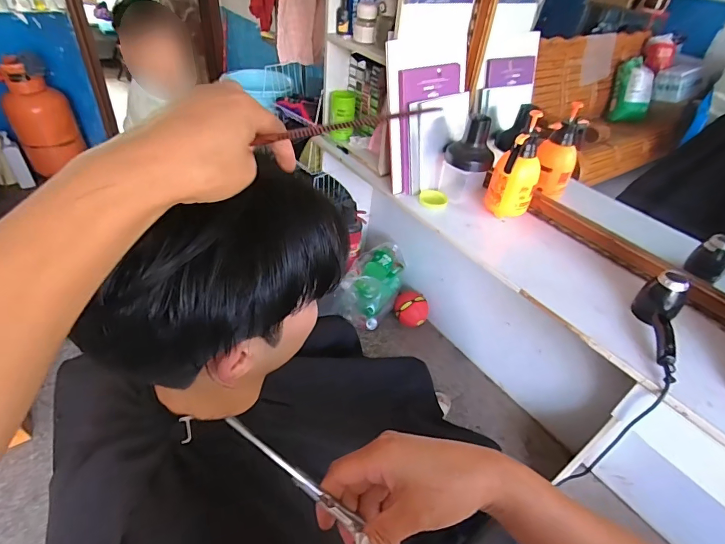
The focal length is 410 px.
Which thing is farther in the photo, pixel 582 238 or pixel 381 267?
pixel 381 267

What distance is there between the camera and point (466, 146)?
50.18 inches

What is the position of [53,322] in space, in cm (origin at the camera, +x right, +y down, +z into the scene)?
(-13.2, 2.2, 17.5)

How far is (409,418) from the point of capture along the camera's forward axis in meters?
1.014

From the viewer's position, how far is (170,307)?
0.905 ft

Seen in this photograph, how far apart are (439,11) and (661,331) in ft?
3.347

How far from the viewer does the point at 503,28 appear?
54.76 inches

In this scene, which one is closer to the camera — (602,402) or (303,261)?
(303,261)

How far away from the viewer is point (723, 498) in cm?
79.6

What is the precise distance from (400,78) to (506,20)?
0.511m

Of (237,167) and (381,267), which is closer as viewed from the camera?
(237,167)

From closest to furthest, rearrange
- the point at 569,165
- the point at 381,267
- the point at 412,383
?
the point at 412,383, the point at 569,165, the point at 381,267

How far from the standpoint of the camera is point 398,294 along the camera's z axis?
1.904 meters

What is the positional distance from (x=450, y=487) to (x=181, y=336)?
20.9 cm

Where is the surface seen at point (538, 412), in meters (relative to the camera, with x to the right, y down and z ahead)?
(0.662, 0.529, 1.547)

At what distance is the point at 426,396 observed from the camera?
111.6 cm

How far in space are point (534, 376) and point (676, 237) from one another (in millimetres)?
650

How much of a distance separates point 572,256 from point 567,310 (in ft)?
0.564

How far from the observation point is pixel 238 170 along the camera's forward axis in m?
0.238

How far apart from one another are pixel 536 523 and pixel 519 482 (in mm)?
31

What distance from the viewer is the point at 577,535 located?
273 mm

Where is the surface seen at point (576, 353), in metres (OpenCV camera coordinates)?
(0.678, 0.256, 1.299)

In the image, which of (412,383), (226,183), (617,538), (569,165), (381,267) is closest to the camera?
(226,183)
